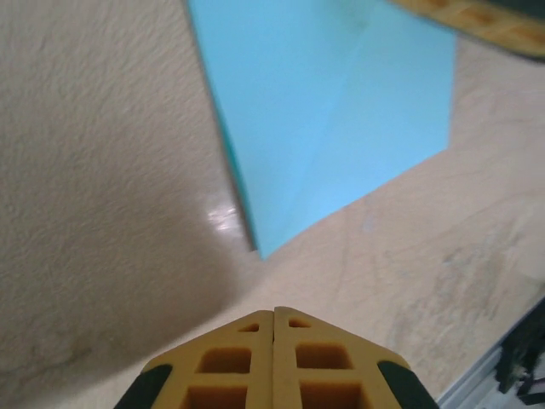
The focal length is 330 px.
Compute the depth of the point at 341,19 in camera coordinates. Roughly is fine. Roughly 9 cm.
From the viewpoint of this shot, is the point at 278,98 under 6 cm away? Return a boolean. False
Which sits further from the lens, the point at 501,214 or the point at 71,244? The point at 501,214.
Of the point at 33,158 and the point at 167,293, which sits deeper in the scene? The point at 167,293.
